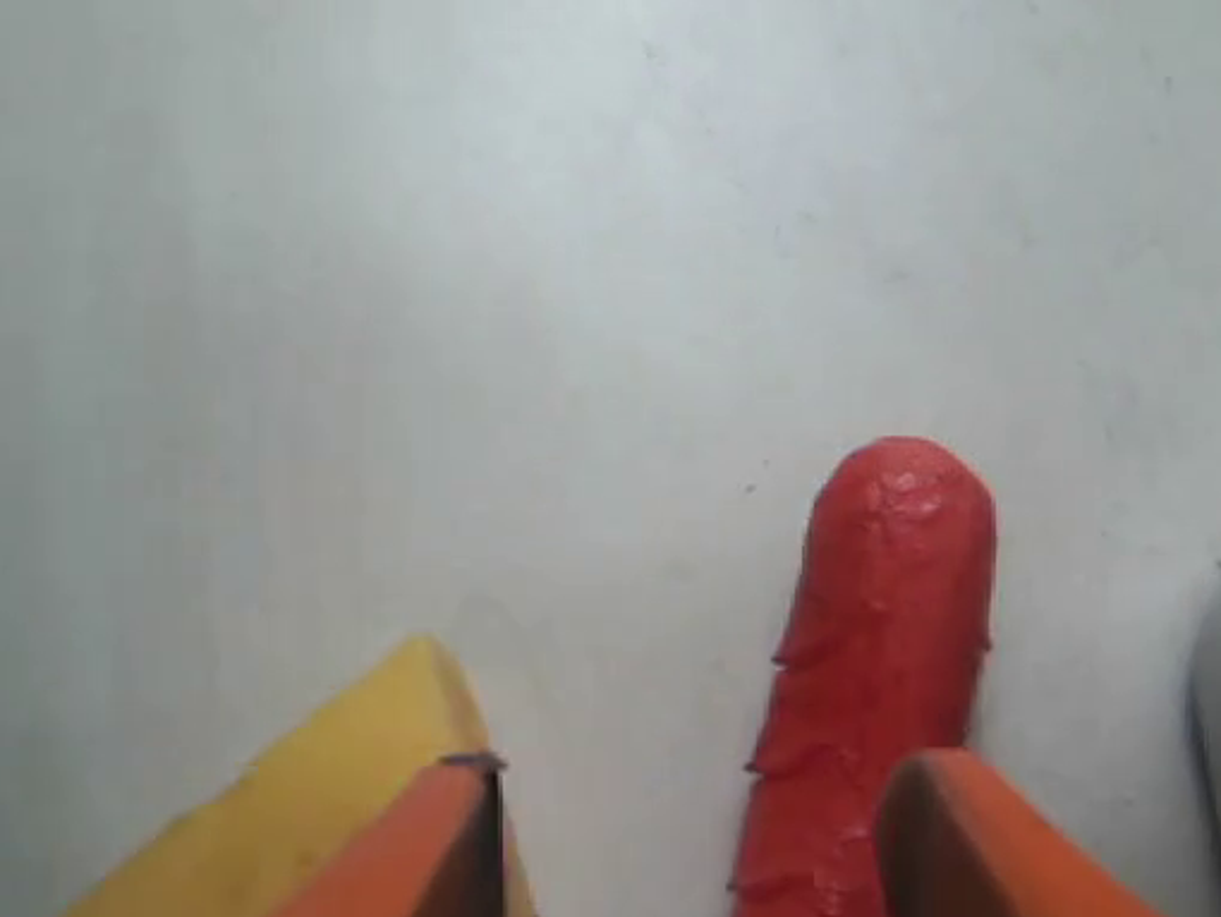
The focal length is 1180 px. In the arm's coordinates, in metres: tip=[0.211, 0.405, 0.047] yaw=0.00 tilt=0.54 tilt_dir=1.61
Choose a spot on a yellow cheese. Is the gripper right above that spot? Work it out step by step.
Yellow cheese: pixel (310, 839)
Where the gripper would land: (710, 807)
Gap right in the image ≈ -0.049 m
Gap up in the image ≈ -0.003 m
Image right, in the arm's axes = (cos(yaw), sin(yaw)) = (cos(0.00), sin(0.00)) = (1.000, 0.000)
Image up, in the arm's axes = (-sin(yaw), cos(yaw)) = (0.000, 1.000)
Move = gap right × image right + gap up × image up = -0.049 × (1.000, 0.000) + (-0.003) × (0.000, 1.000) = (-0.049, -0.003) m
Goal = tip + move = (0.211, 0.405) + (-0.049, -0.003) = (0.162, 0.402) m
Length of the move = √((-0.049)² + (-0.003)²) = 0.049 m
Lined up (within 0.02 m)? 0.049 ≥ 0.02, so no
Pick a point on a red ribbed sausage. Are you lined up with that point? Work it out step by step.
Red ribbed sausage: pixel (875, 721)
Where the gripper would land: (710, 807)
Gap right in the image ≈ 0.021 m
Gap up in the image ≈ 0.012 m
Image right, in the arm's axes = (cos(yaw), sin(yaw)) = (cos(0.00), sin(0.00)) = (1.000, 0.000)
Image up, in the arm's axes = (-sin(yaw), cos(yaw)) = (0.000, 1.000)
Move = gap right × image right + gap up × image up = 0.021 × (1.000, 0.000) + 0.012 × (0.000, 1.000) = (0.021, 0.012) m
Goal = tip + move = (0.211, 0.405) + (0.021, 0.012) = (0.232, 0.417) m
Length of the move = √(0.021² + 0.012²) = 0.024 m
Lined up (within 0.02 m)? 0.024 ≥ 0.02, so no
